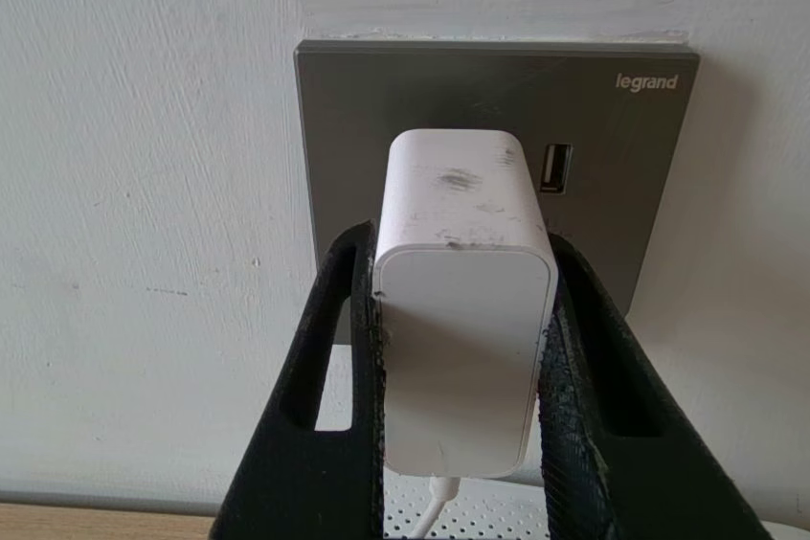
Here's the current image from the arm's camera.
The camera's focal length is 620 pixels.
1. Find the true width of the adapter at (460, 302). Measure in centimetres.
2.9 centimetres
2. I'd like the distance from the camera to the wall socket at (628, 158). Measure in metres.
0.139 metres
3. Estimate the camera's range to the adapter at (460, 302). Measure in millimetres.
105 millimetres
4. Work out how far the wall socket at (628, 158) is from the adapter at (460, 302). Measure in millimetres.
61 millimetres
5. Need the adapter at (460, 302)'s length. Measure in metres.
0.072 metres
